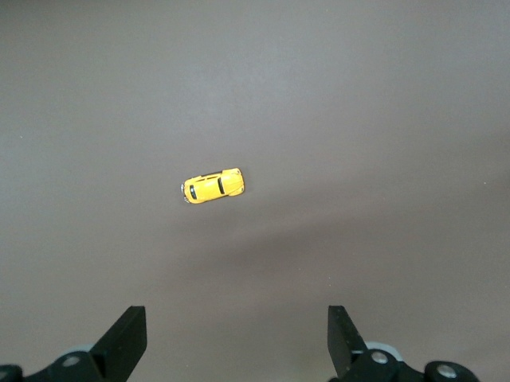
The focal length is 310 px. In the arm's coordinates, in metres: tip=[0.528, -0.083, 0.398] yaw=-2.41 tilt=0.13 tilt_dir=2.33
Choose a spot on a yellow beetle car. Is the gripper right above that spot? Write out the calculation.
Yellow beetle car: at (211, 186)
Going straight down, the gripper lands at: (250, 180)
Error right in the image ≈ -0.066 m
Error up in the image ≈ -0.002 m
Image right, in the arm's axes = (cos(yaw), sin(yaw)) = (cos(-2.41), sin(-2.41)) = (-0.744, -0.668)
Image up, in the arm's axes = (-sin(yaw), cos(yaw)) = (0.668, -0.744)
Move = error right × image right + error up × image up = -0.066 × (-0.744, -0.668) + (-0.002) × (0.668, -0.744) = (0.048, 0.046) m
New position = tip + move = (0.528, -0.083) + (0.048, 0.046) = (0.576, -0.037) m
Distance to move = √(0.048² + 0.046²) = 0.066 m
Lined up (within 0.02 m)? 0.066 ≥ 0.02, so no
